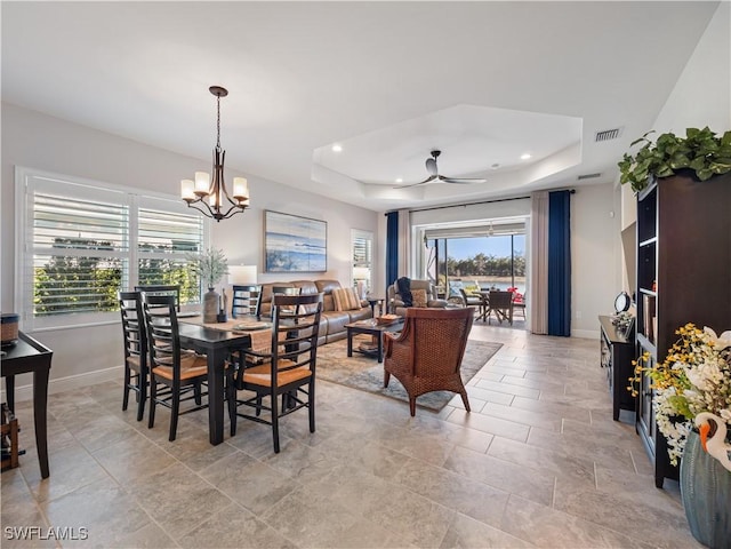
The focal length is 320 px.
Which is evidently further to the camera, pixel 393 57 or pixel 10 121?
pixel 10 121

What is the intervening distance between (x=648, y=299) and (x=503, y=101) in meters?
2.05

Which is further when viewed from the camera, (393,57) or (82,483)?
(393,57)

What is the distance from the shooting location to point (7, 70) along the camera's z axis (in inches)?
99.7

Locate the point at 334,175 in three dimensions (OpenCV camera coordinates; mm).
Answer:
(-593, -1865, 6043)

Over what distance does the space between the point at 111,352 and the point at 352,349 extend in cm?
295

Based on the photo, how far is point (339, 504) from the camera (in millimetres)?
1734

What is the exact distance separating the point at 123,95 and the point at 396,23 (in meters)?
2.54

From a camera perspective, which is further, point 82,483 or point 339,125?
point 339,125

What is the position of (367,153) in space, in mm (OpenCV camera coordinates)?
(27, -1872, 4973)

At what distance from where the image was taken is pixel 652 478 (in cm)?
194

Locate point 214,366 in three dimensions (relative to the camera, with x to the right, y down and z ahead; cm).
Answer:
(-108, 65, 228)

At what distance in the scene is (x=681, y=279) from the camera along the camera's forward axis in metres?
1.79

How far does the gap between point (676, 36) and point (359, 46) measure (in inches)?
83.6

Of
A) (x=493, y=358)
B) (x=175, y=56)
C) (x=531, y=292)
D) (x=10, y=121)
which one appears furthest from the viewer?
(x=531, y=292)

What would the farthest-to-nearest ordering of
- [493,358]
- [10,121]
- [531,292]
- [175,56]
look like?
[531,292] → [493,358] → [10,121] → [175,56]

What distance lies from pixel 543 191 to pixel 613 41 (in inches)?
171

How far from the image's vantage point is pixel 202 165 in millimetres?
4555

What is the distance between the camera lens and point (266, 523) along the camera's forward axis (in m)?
1.61

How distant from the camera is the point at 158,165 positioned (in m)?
4.10

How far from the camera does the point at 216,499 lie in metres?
1.78

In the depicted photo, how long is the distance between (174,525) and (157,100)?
131 inches

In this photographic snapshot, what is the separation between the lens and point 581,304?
600 cm
